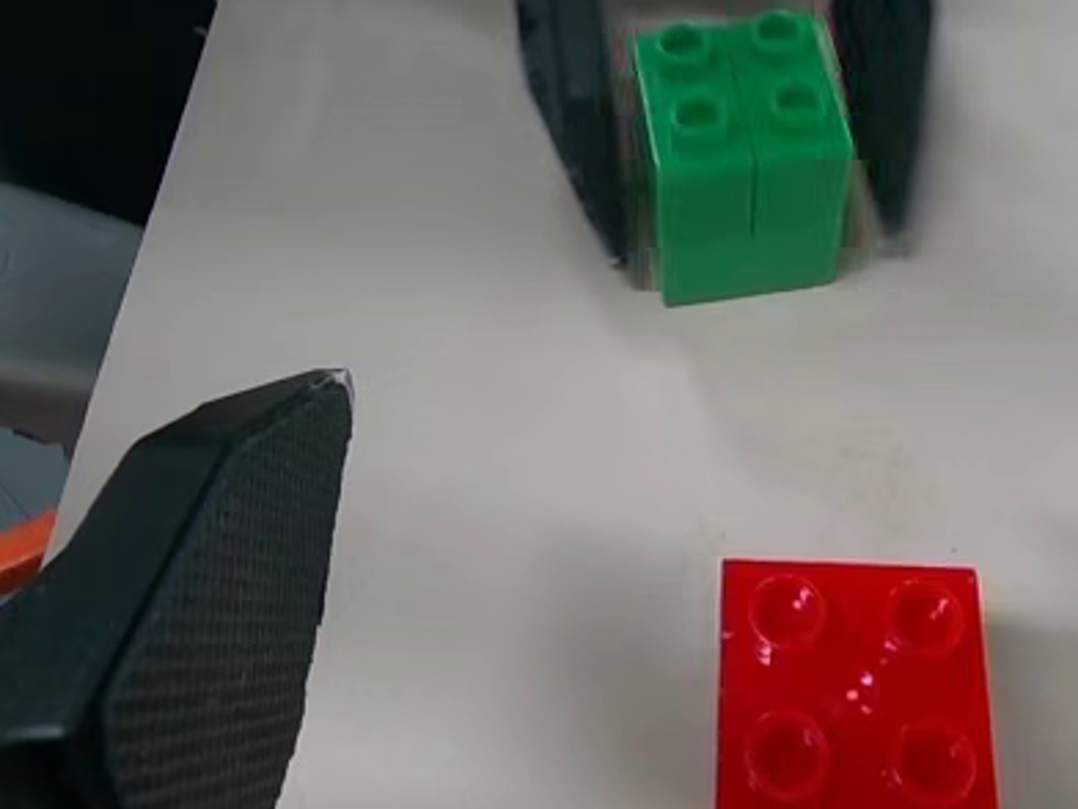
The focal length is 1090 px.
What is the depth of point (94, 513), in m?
0.069
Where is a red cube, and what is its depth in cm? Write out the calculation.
Position in the image: (856, 703)
Opposite edges: (719, 711), (991, 719)
Size in the image = √((991 - 719)² + (719 - 711)²) = 272 px
Actual size ≈ 2.9 cm
Depth = focal length · actual size / size in the image = 1090 · 2.9 / 272 = 11.6 cm
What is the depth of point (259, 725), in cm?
7.6
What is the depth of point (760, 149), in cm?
16.1
